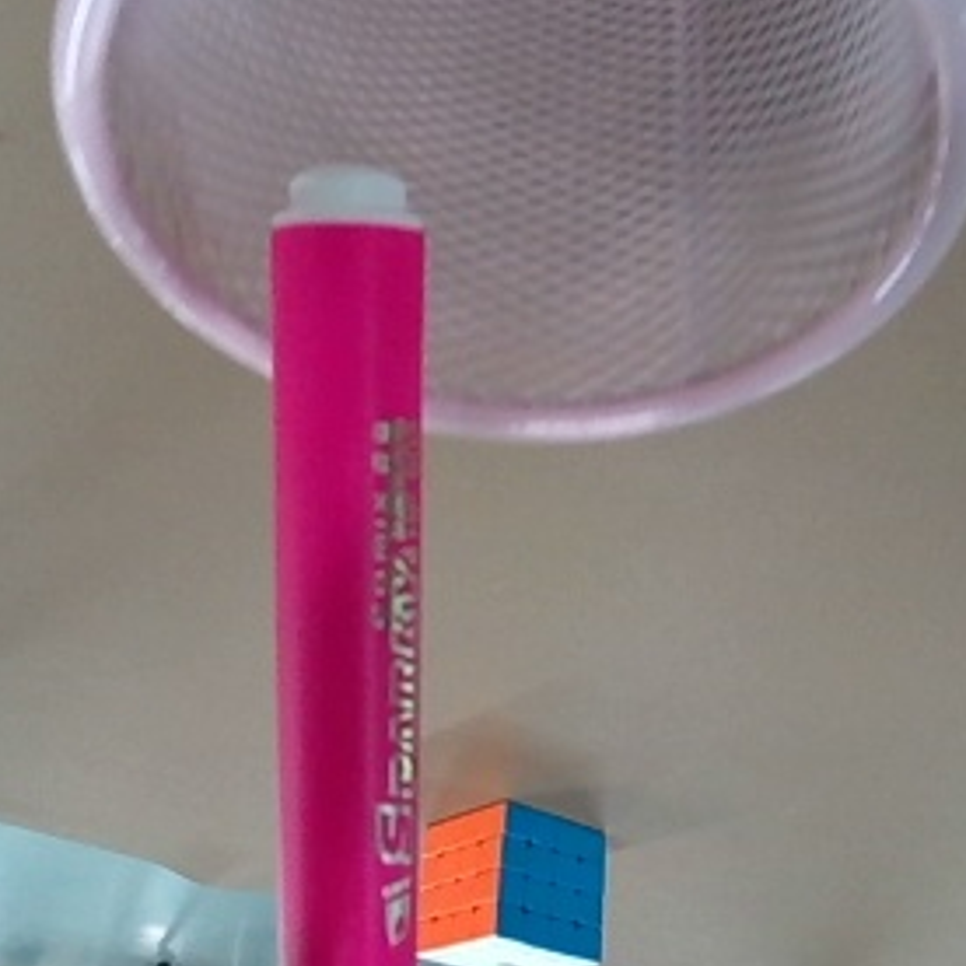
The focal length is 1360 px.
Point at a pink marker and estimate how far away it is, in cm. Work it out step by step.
Position in the image: (351, 656)
Edges: (278, 777), (418, 777)
Size in the image = 418 - 278 = 140 px
Real size ≈ 1.4 cm
Depth = focal length * real size / size in the image = 1360 * 1.4 / 140 = 13.6 cm
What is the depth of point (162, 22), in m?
0.14
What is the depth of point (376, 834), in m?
0.14
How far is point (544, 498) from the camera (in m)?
0.37
